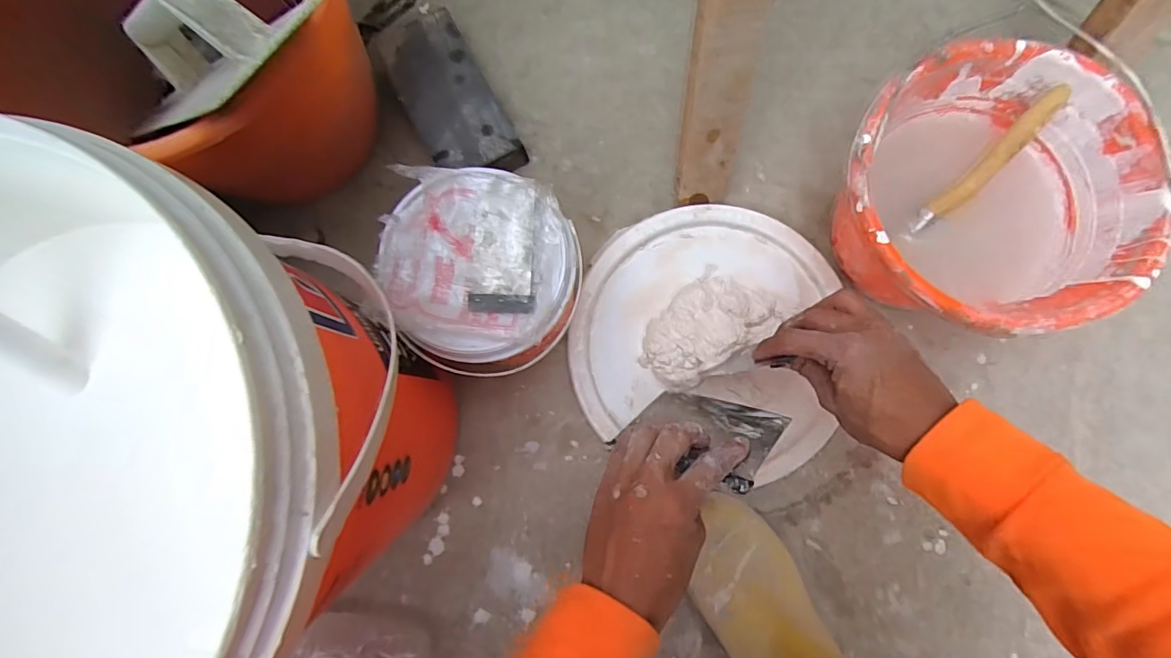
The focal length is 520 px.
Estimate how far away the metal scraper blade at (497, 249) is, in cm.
40.8
